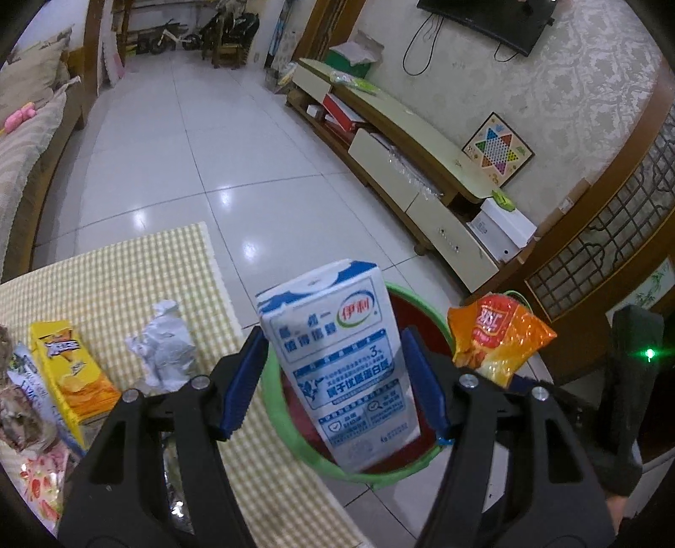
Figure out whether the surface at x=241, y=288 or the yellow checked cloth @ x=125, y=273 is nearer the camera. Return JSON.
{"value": "yellow checked cloth @ x=125, y=273"}
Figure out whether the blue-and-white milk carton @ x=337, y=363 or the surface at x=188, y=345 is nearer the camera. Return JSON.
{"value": "blue-and-white milk carton @ x=337, y=363"}
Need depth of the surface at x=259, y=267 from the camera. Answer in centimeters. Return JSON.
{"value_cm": 82.6}
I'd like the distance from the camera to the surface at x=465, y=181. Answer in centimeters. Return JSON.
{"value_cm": 89.9}
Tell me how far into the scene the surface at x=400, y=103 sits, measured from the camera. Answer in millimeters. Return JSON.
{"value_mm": 1335}
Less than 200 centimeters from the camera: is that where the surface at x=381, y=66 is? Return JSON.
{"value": true}
